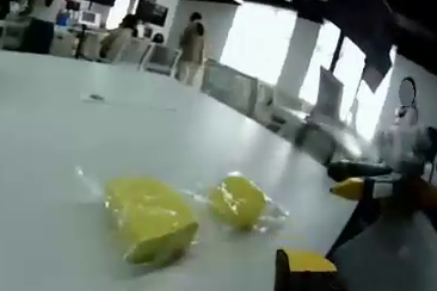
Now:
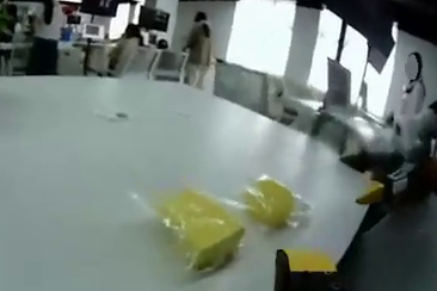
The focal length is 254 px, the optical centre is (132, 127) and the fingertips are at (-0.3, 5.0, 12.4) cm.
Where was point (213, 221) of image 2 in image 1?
[164, 211]
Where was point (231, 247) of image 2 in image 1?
[181, 243]
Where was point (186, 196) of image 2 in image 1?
[141, 181]
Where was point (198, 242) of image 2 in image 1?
[142, 233]
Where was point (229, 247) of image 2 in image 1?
[180, 243]
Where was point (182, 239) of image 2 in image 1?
[121, 225]
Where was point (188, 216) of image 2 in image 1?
[135, 203]
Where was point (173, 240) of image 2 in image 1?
[113, 226]
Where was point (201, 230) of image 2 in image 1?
[147, 220]
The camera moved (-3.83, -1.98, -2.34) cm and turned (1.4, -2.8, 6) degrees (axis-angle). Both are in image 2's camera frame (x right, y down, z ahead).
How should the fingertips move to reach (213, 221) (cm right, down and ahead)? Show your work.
Same point in image 1: (164, 211)
Lens distortion: too large to triangulate
Estimated depth ≈ 26.5 cm
Right of the camera ≈ 9.2 cm
Down from the camera ≈ 10.7 cm
From the fingertips = (right, down, depth) - fingertips = (9.2, 10.7, 26.5) - (-0.3, 5.0, 12.4) = (9.5, 5.7, 14.1) cm
Between the fingers? no
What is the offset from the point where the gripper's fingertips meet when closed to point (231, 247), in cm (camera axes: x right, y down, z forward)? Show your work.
Same point in image 1: (181, 243)
Lens distortion: too large to triangulate
Estimated depth ≈ 24.9 cm
Right of the camera ≈ 11.2 cm
Down from the camera ≈ 13.6 cm
From the fingertips = (right, down, depth) - fingertips = (11.2, 13.6, 24.9) - (-0.3, 5.0, 12.4) = (11.5, 8.6, 12.5) cm
Between the fingers? no
